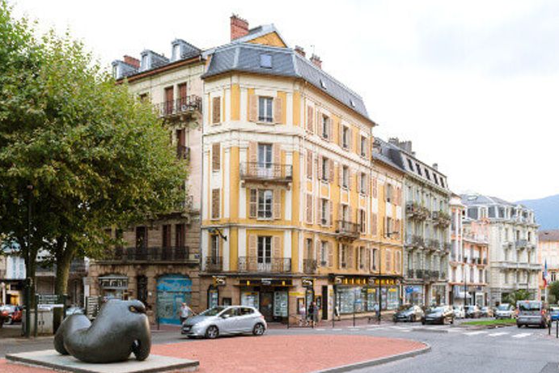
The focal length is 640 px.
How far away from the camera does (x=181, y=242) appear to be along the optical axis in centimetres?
4334

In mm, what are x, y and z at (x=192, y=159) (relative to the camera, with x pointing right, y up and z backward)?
(-5849, 1807, -43311)

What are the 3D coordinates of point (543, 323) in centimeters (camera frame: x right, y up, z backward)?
(1778, -922, -4265)

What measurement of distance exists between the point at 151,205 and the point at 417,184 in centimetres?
3694

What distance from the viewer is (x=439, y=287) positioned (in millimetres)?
70896

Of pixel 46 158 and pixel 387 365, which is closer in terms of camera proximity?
pixel 387 365

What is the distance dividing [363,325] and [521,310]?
36.1 ft

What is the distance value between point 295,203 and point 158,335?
14333mm

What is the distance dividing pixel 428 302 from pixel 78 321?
55570 millimetres

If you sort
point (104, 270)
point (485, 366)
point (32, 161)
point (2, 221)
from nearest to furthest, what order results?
point (485, 366) → point (32, 161) → point (2, 221) → point (104, 270)

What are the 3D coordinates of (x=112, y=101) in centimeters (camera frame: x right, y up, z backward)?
(-749, 380, -2874)

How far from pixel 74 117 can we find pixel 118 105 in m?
3.65

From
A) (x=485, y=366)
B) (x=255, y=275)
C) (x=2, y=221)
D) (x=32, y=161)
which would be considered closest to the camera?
(x=485, y=366)

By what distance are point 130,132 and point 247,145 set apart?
44.1 ft

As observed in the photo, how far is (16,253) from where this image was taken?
3466cm

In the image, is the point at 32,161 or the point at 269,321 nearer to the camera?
the point at 32,161

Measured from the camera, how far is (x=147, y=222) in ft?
146

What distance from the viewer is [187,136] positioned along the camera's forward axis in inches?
1725

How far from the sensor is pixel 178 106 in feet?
145

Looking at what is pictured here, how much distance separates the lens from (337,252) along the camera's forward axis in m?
47.5

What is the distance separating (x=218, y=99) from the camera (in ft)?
138

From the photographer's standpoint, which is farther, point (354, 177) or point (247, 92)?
point (354, 177)

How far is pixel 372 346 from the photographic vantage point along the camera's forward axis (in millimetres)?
23012
